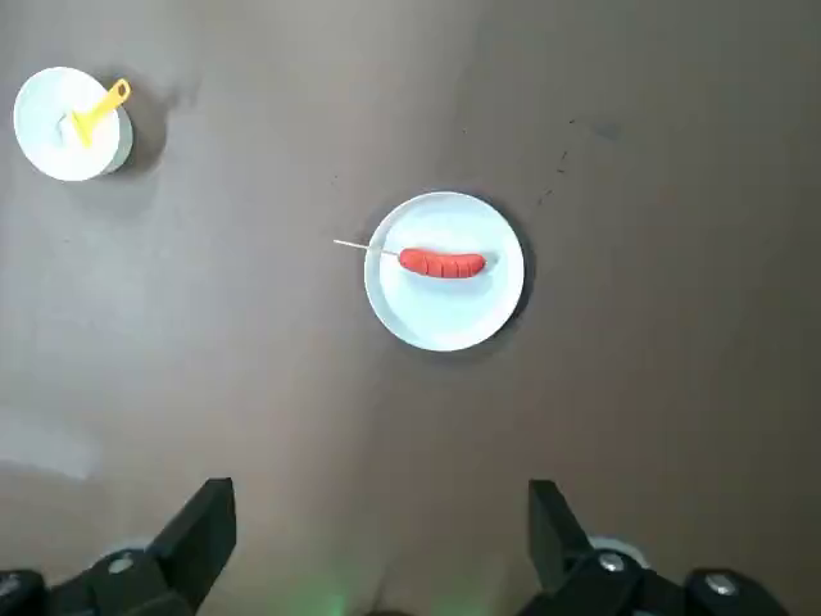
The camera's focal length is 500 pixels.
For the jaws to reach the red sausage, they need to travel 20 mm right, 61 mm up and 414 mm forward.
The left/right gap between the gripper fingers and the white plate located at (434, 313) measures 33 mm right.
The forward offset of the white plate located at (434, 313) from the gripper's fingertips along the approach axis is 444 mm.
